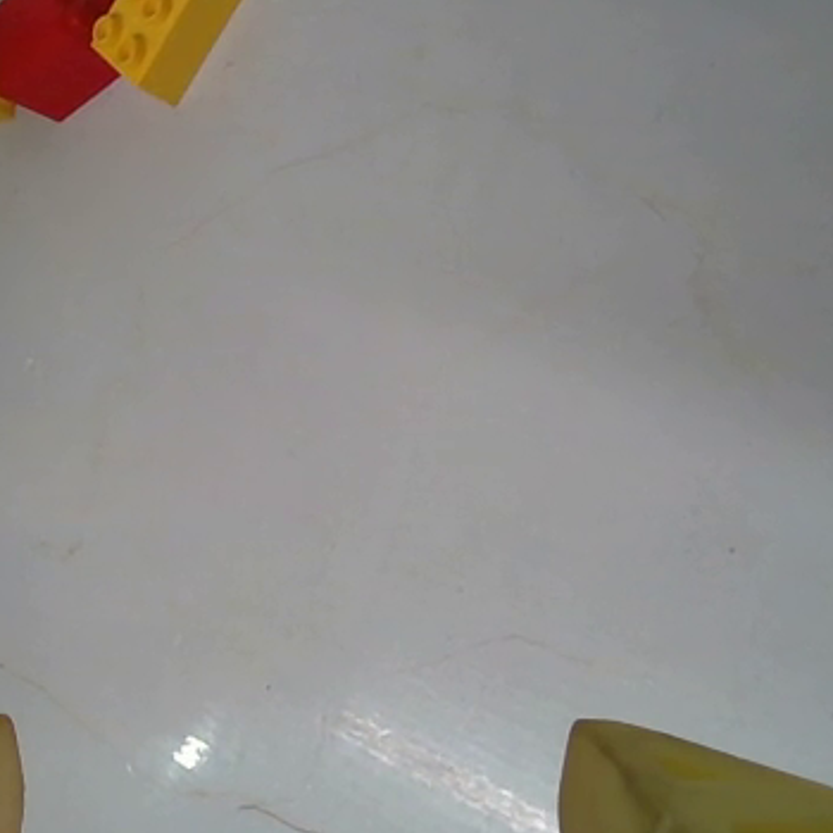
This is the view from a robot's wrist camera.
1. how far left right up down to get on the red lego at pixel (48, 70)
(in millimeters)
Left by 85 millimetres and up by 38 millimetres
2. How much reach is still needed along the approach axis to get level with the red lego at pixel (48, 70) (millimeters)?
279 millimetres
